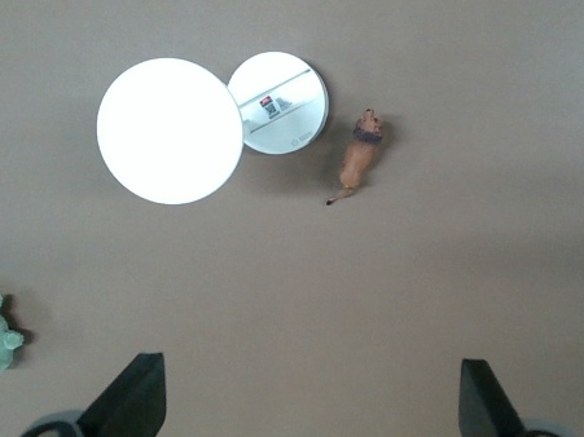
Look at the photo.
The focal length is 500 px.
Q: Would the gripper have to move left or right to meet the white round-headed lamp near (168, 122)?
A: Left
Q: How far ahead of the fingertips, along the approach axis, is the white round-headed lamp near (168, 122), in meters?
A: ~0.247 meters
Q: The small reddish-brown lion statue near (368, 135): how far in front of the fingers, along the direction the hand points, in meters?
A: ~0.386 meters
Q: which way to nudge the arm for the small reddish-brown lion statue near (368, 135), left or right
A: Right
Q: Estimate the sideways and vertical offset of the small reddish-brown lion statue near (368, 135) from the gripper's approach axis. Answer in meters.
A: Right: 0.035 meters and up: 0.097 meters
